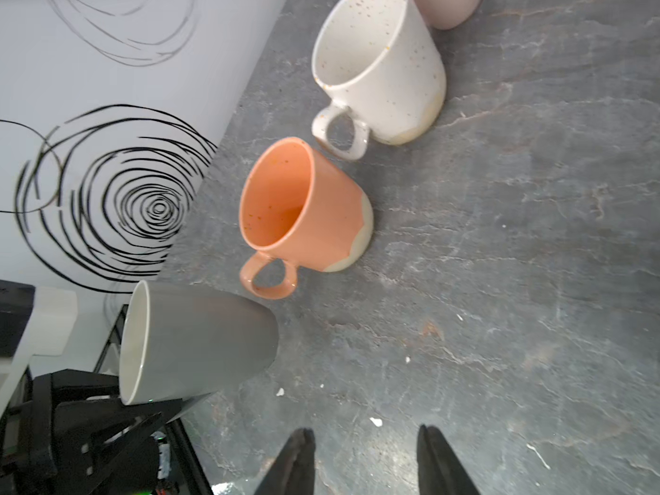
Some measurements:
Is it wrong to say the small white mug at pixel x=389, y=86 isn't to the left of the tall grey ceramic mug at pixel x=199, y=337?
no

Which side of the orange mug at pixel x=316, y=230 needs a block so the tall grey ceramic mug at pixel x=199, y=337 can't slide sideways into it, left or right, from the camera's view?
left

